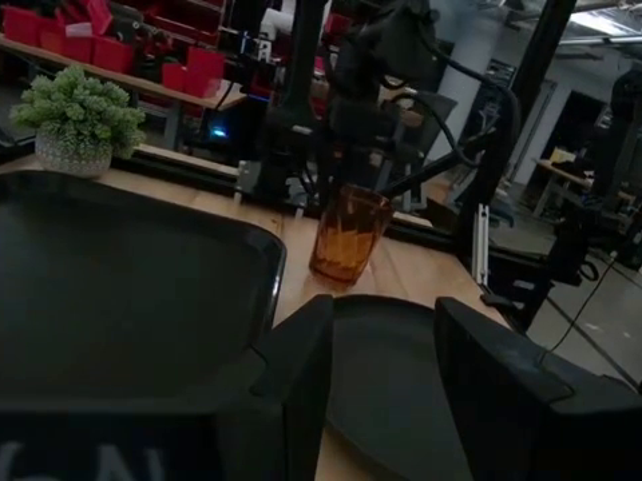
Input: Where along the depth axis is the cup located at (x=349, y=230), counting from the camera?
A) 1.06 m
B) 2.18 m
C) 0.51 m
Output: C)
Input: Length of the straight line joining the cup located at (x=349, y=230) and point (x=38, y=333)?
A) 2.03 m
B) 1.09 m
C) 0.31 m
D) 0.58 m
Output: C)
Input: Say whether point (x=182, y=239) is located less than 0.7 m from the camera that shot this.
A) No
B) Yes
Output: B)
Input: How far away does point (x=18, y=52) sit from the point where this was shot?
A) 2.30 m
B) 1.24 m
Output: A)
